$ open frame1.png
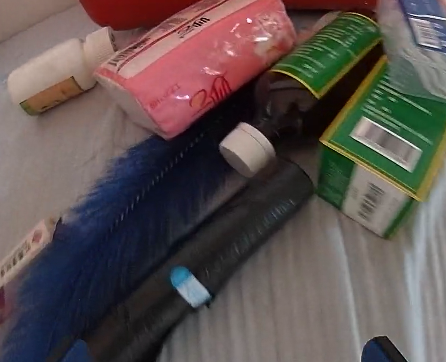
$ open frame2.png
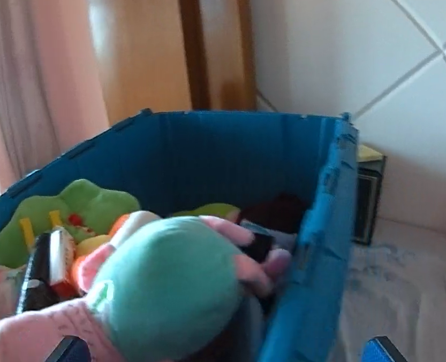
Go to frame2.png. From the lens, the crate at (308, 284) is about 0.19 meters away.
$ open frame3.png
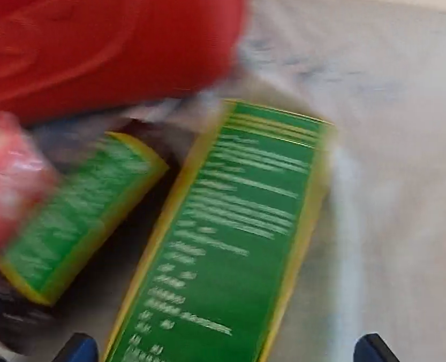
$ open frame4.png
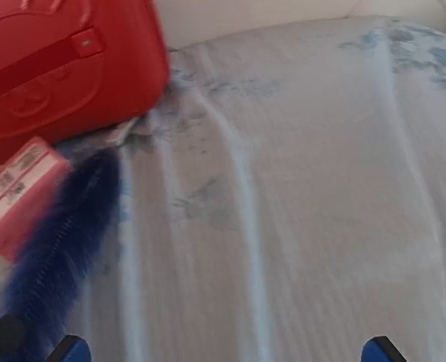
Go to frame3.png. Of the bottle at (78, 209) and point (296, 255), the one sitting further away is the bottle at (78, 209).
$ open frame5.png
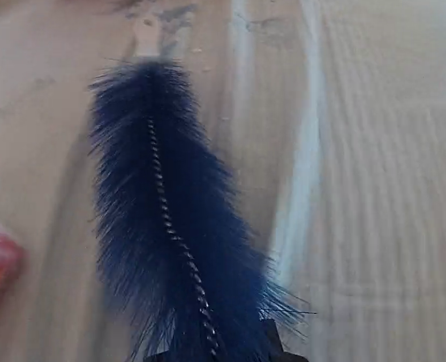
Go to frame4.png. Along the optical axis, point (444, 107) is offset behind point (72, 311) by 0.08 meters.
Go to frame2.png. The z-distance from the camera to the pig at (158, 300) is 0.19 meters.
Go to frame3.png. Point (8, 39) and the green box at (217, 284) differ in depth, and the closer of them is the green box at (217, 284).
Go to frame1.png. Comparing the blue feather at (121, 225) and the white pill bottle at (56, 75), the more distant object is the white pill bottle.
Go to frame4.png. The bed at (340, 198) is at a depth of 0.26 meters.
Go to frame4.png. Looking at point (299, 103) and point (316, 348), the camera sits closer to point (316, 348).
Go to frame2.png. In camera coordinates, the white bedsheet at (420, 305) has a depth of 0.49 meters.
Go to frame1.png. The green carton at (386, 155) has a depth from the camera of 0.14 meters.
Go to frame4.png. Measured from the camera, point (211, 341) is 0.20 meters away.
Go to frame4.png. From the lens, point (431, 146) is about 0.28 meters away.
